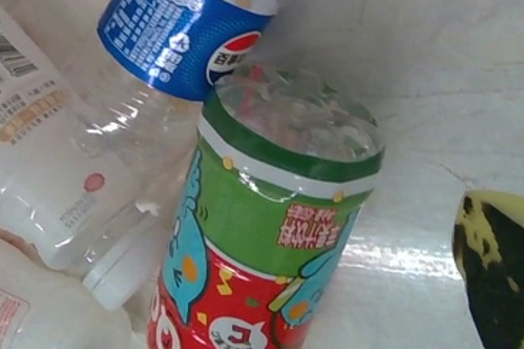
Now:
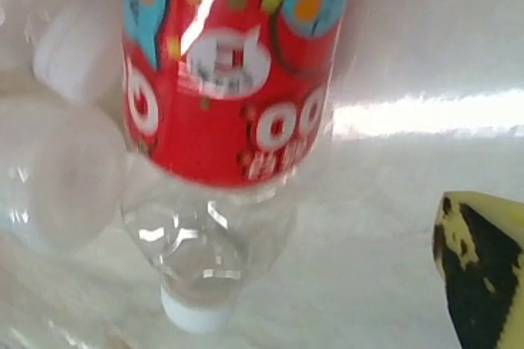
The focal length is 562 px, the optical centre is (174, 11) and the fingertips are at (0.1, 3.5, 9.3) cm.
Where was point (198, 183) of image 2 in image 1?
out of view
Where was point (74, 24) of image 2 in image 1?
[124, 255]
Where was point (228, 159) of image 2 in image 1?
out of view
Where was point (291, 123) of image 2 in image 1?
out of view
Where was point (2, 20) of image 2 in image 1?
[69, 241]
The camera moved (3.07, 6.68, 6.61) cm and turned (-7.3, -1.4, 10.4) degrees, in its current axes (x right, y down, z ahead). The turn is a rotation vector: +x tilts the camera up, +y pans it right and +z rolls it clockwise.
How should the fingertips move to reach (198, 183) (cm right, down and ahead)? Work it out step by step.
Match in image 1: out of view, so can't triangulate
Estimated depth ≈ 15.2 cm
Right of the camera = (x − centre x) × depth / focal length = (198 − 174) × 15.2 / 562 = 0.6 cm
Down from the camera = (y − centre y) × depth / focal length = (183 − 11) × 15.2 / 562 = 4.7 cm
From the fingertips = (right, down, depth) − fingertips = (0.6, 4.7, 15.2) − (0.1, 3.5, 9.3) = (0.5, 1.2, 5.9) cm
Between the fingers? no
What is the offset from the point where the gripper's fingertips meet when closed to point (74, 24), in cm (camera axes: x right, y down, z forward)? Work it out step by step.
Match in image 1: (124, 255)
Lens distortion: small
Corrected for the turn = (124, 255) rotated by (7.3, 1.4, -10.4) degrees = (176, 178)
Parallax in y = 178 − 24 = 154 px
Pixels from centre = 178 − 11 = 167 px
Depth = (focal length × move down − pixels from centre × move ahead) / parallax = (562 × 6.68 − 167 × 6.61) / 154 = (3754.16 − 1103.87) / 154 = 2650.29 / 154 = 17.2 cm
Right of the camera = (x − centre x) × depth / focal length = (74 − 174) × 17.2 / 562 = -3.1 cm
Down from the camera = (y − centre y) × depth / focal length = (24 − 11) × 17.2 / 562 = 0.4 cm
From the fingertips = (right, down, depth) − fingertips = (-3.1, 0.4, 17.2) − (0.1, 3.5, 9.3) = (-3.2, -3.1, 7.9) cm
Between the fingers? no
